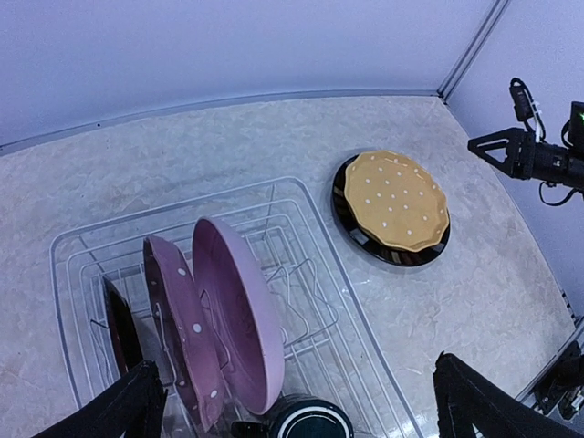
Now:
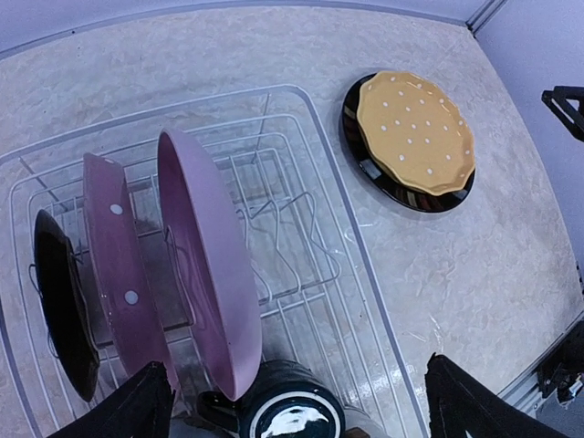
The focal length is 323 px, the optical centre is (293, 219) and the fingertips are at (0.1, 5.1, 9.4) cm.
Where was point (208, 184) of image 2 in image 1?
[244, 254]
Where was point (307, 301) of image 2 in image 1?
[316, 346]
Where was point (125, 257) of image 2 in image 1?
[191, 302]
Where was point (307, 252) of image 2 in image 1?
[312, 308]
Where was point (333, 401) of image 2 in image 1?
[342, 413]
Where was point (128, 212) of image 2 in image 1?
[188, 274]
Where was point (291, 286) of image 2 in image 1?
[302, 336]
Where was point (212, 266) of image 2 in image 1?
[253, 310]
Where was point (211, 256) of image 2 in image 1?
[252, 303]
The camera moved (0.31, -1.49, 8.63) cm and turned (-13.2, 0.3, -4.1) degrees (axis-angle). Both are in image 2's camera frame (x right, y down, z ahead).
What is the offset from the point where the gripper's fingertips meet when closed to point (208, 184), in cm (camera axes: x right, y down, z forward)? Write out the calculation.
Match in image 1: (244, 254)
Lens distortion: small
With the camera's turn undone = (244, 254) rotated by (13.2, -0.3, 4.1) degrees = (242, 176)
Disparity in x = 242 - 208 = 34 px
Pixels from centre = 242 - 293 = -51 px
Depth = (focal length · move right - pixels from centre · move ahead) / disparity = (323 · 0.31 - (-51) · 8.63) / 34 = (100.13 - (-440.13)) / 34 = 540.26 / 34 = 15.9 cm
Right of the camera = (x - centre x) · depth / focal length = (208 - 293) · 15.9 / 323 = -4.2 cm
Down from the camera = (y - centre y) · depth / focal length = (184 - 219) · 15.9 / 323 = -1.7 cm
From the fingertips = (right, down, depth) - fingertips = (-4.2, -1.7, 15.9) - (0.1, 5.1, 9.4) = (-4.3, -6.8, 6.5) cm
Is that point where the fingertips would close? no
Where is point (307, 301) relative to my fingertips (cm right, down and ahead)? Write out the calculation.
Match in image 1: (316, 346)
Lens distortion: too large to triangulate
Depth ≈ 33.7 cm
Right of the camera ≈ 1.6 cm
Down from the camera ≈ 8.8 cm
From the fingertips = (right, down, depth) - fingertips = (1.6, 8.8, 33.7) - (0.1, 5.1, 9.4) = (1.5, 3.7, 24.3) cm
Is that point where the fingertips would close? no
